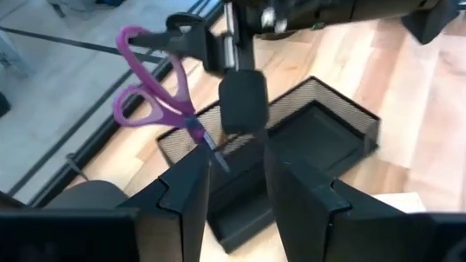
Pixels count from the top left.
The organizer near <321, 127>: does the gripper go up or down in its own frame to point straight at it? down
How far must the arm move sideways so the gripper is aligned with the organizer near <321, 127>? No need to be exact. right 13 cm
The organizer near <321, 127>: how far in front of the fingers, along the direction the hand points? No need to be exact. ~23 cm
